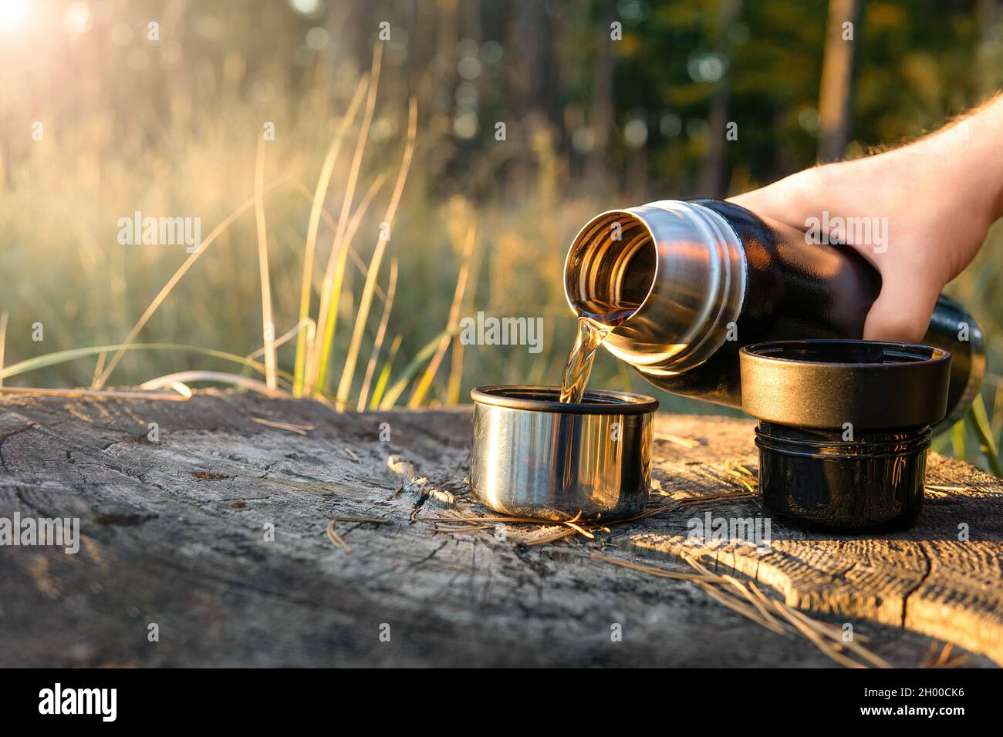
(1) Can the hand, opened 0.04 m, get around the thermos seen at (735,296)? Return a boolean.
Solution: False
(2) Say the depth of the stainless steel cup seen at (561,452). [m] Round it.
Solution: 0.55 m
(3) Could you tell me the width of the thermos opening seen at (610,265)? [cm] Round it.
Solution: 5 cm
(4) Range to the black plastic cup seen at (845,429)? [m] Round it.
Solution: 0.53 m
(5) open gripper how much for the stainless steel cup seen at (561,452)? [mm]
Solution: 73 mm
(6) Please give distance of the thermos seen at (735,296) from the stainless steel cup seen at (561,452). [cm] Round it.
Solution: 11 cm
